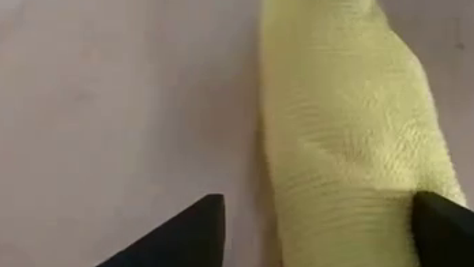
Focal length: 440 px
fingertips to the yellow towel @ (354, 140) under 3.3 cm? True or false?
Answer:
True
